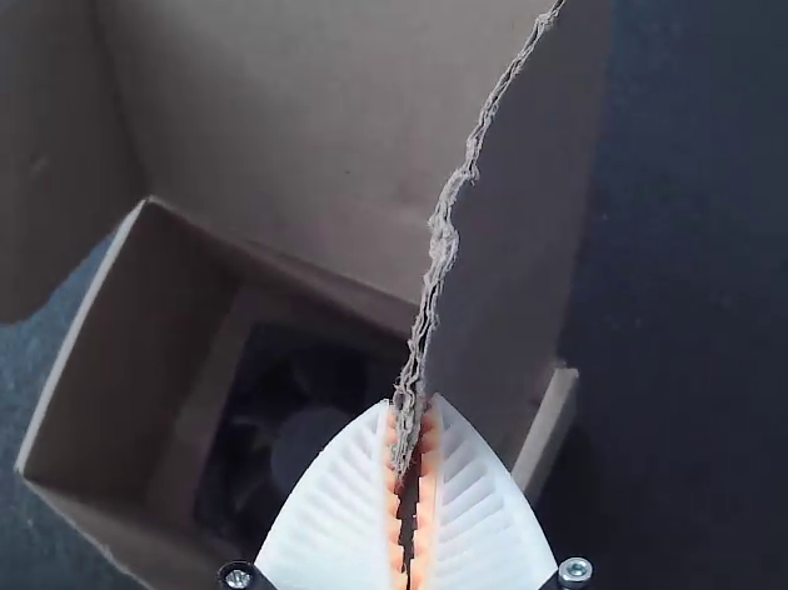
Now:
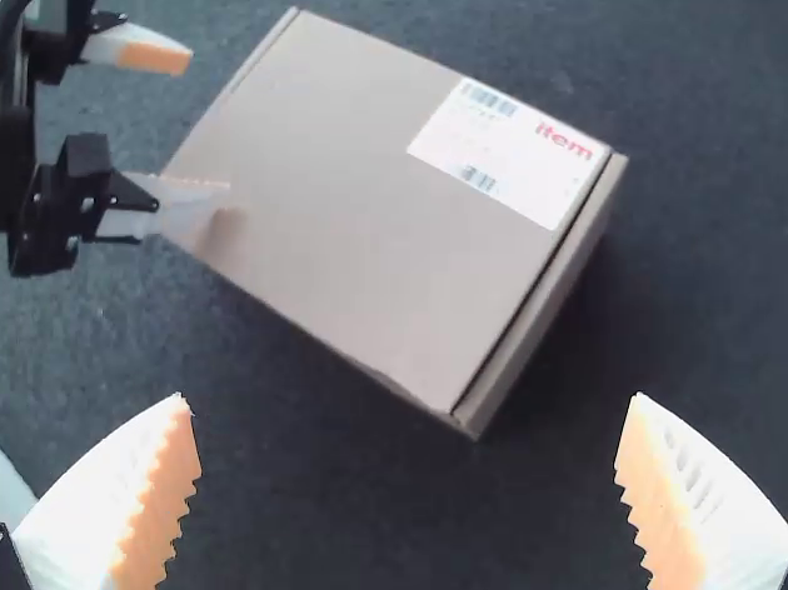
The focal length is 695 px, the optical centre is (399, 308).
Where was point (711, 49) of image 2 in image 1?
[715, 156]
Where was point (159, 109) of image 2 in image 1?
[65, 287]
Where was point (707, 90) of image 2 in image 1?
[712, 217]
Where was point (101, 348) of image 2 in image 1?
[36, 560]
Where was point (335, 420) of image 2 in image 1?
out of view
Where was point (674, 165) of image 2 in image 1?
[672, 332]
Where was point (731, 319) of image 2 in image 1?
[739, 523]
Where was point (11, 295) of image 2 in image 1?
out of view
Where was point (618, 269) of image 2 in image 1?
[599, 482]
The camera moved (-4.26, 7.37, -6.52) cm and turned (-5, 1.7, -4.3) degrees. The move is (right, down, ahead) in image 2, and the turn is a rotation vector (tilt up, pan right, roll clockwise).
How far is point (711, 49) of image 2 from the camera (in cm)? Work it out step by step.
Same point in image 1: (715, 156)
Lens distortion: too large to triangulate
Estimated depth ≈ 36.2 cm
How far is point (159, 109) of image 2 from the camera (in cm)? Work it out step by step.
Same point in image 1: (65, 287)
Lens distortion: too large to triangulate
Estimated depth ≈ 41.2 cm
